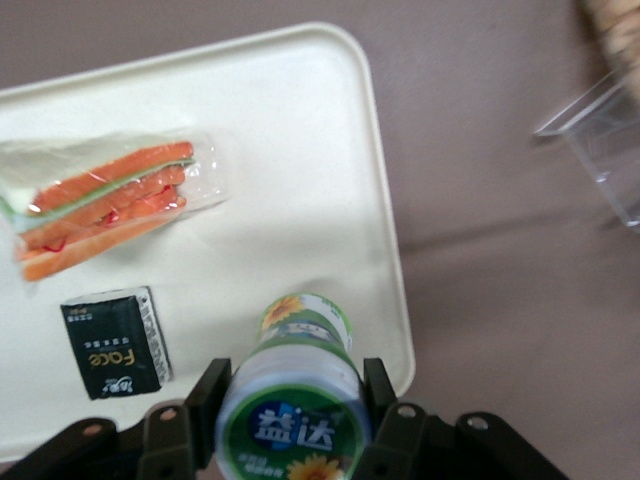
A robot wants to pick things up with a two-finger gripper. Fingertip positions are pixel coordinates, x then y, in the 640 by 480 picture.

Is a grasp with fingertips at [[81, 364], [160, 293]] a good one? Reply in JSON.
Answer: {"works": true}

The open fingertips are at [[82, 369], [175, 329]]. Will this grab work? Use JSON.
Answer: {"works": true}

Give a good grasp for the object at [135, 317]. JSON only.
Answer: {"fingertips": [[104, 282], [170, 383]]}

